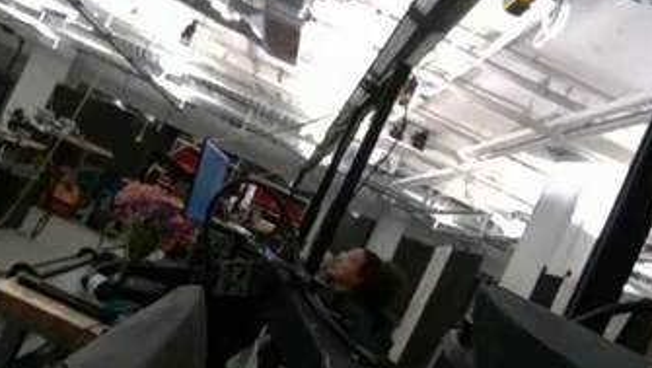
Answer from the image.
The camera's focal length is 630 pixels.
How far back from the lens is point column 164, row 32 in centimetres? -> approximately 550 cm
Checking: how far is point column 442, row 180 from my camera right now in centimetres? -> approximately 559 cm
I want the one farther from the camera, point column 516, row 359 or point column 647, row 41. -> point column 647, row 41
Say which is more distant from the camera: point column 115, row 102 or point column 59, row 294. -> point column 115, row 102
